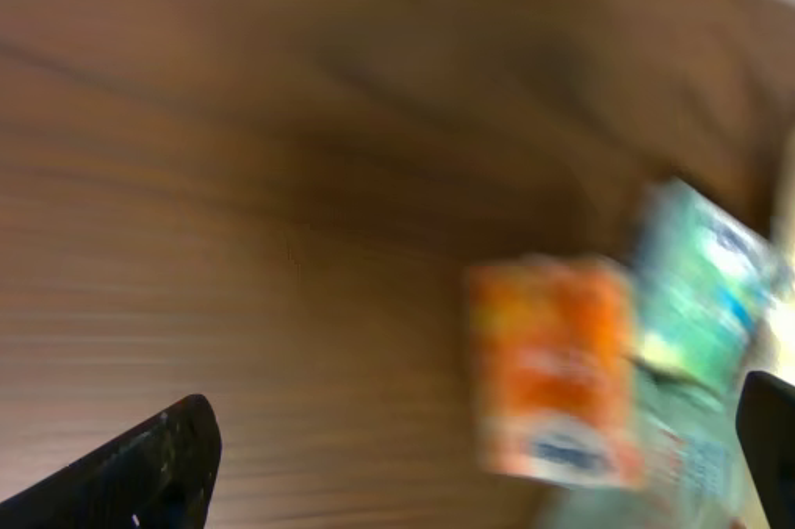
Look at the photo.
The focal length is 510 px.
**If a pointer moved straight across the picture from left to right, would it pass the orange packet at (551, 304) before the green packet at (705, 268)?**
yes

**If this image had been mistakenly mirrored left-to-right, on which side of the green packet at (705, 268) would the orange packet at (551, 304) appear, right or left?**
right

